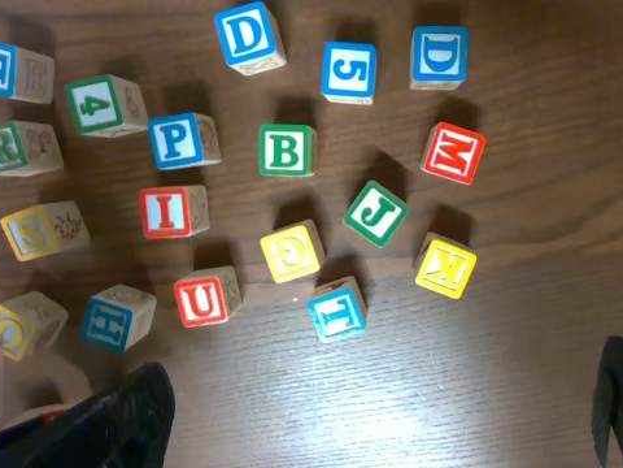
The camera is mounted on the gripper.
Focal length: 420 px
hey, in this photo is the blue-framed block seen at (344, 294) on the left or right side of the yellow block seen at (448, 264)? left
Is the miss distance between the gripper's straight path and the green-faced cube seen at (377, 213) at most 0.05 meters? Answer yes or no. yes
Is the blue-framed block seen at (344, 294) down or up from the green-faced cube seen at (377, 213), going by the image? down
